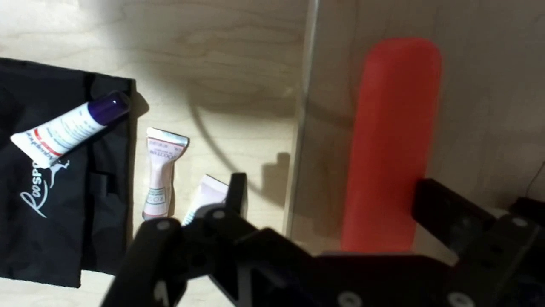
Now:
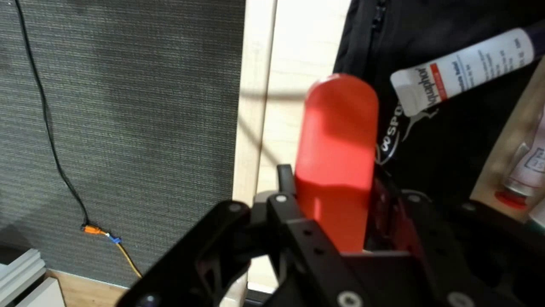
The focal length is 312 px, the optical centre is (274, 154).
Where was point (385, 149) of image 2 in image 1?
[37, 195]
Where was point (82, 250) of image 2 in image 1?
out of view
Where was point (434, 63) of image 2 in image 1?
[36, 128]
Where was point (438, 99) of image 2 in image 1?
[53, 155]
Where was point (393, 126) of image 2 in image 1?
[37, 176]
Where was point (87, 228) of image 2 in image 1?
out of view
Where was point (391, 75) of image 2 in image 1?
[11, 137]
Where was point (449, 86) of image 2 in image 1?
[52, 145]
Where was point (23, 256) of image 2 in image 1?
out of view
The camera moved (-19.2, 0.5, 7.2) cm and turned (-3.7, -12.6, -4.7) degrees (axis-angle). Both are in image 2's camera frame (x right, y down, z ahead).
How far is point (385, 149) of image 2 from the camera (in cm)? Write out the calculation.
Same point in image 1: (37, 195)
Lens distortion: small
Corrected for the turn = (37, 195) rotated by (3.7, 12.6, 4.7) degrees = (130, 156)
Shift in x = 130 − 385 = -255 px
Pixels from centre = 130 − 274 = -144 px
Depth = (focal length × move right − pixels from centre × move ahead) ÷ shift = (312 × (-19.2) − (-144) × 7.2) ÷ (-255) = (-5990.4 − (-1036.8)) ÷ (-255) = -4953.6 ÷ (-255) = 19.4 cm
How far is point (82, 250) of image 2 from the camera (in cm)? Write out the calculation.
Same point in image 1: out of view, so can't triangulate
Depth by eye ≈ 137.5 cm
